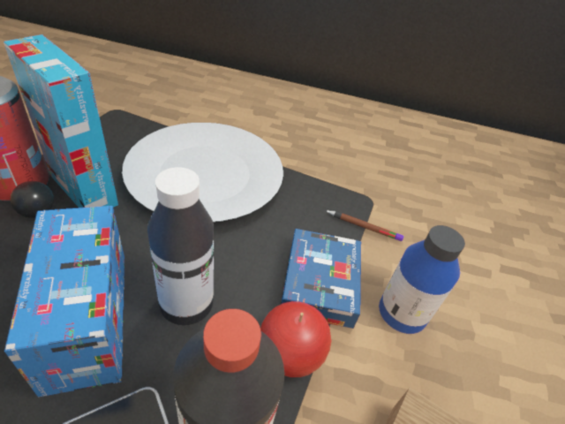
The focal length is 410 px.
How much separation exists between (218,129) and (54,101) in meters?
0.257

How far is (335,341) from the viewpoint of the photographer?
0.385 metres

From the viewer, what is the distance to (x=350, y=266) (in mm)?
415

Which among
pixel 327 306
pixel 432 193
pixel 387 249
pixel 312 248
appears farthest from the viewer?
pixel 432 193

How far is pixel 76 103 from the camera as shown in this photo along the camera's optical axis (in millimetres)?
368

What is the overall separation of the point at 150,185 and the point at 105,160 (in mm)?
72

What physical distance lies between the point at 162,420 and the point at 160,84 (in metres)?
0.543

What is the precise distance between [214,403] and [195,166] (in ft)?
1.188

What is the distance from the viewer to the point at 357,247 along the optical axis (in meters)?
0.435

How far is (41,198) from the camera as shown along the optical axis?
1.395 ft

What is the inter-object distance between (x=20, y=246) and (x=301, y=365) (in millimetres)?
309

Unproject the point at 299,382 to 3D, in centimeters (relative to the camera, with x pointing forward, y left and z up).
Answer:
(35.0, -1.5, -14.7)

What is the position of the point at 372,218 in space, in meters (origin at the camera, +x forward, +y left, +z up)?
(0.513, -0.114, -0.008)

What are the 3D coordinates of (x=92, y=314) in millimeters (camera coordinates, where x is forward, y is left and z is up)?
(290, 135, -73)

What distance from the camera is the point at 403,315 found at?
38.4 cm

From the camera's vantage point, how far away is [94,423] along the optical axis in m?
0.302

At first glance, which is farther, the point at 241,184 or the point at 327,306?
the point at 241,184

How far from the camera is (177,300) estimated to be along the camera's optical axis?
0.347 m

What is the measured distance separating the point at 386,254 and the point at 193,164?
270 millimetres

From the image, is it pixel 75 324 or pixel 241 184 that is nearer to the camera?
pixel 75 324

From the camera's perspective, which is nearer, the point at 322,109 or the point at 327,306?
the point at 327,306

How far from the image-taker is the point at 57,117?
364 millimetres

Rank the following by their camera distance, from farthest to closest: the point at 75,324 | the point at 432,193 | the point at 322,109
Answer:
the point at 322,109
the point at 432,193
the point at 75,324
